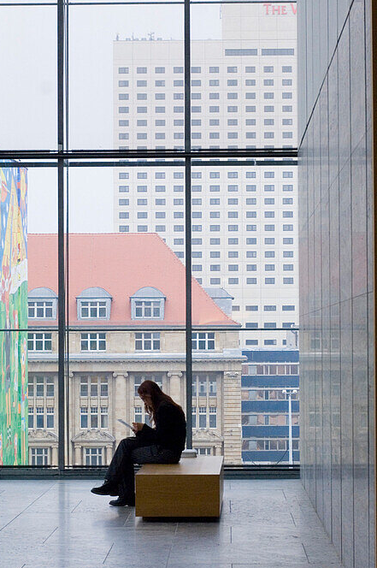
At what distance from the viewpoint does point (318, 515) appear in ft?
26.9

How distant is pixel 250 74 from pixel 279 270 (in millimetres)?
2129

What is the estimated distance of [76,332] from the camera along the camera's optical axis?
10.9m

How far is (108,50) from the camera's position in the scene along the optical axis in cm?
1105

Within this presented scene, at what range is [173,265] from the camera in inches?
431

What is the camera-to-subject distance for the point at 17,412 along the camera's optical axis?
10.9 metres

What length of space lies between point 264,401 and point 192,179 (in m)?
2.46

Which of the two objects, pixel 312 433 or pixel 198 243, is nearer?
pixel 312 433

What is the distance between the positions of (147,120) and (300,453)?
12.6ft

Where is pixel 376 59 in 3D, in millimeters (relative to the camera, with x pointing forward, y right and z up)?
(5156, 942, 1125)

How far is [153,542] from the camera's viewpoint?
7.18 meters

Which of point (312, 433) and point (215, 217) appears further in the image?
point (215, 217)

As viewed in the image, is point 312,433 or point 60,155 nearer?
point 312,433

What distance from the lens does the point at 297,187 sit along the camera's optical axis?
1086 cm

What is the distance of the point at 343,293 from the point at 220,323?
14.6ft

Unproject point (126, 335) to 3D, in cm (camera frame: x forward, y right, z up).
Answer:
(1088, -65, -55)

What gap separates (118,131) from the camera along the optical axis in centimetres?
1098

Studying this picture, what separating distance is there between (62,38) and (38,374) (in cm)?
361

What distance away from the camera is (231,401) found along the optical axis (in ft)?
35.5

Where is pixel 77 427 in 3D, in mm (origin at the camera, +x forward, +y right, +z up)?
(10819, -1169, -1505)

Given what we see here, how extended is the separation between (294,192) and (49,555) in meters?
5.34
